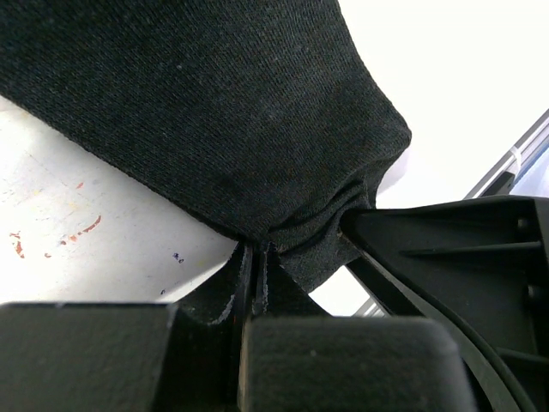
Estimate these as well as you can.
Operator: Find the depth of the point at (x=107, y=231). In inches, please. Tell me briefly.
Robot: Close to 4.2 inches.
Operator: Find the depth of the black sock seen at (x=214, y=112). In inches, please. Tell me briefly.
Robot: Close to 4.3 inches.
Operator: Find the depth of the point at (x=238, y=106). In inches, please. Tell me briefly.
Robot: Close to 4.4 inches.
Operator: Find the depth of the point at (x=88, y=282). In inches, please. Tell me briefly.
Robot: Close to 4.4 inches.
